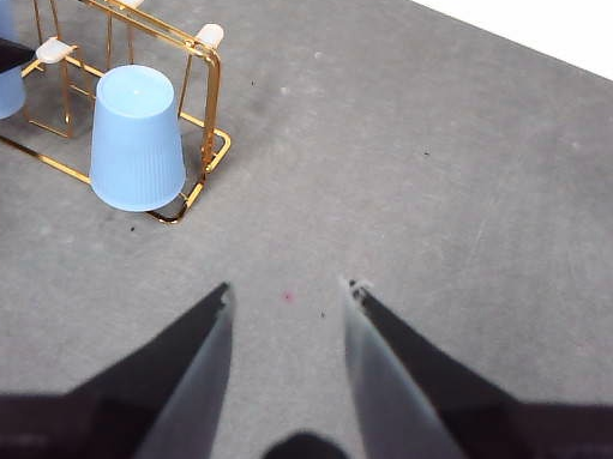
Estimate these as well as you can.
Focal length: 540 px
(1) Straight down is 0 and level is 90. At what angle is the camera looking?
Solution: 33 degrees
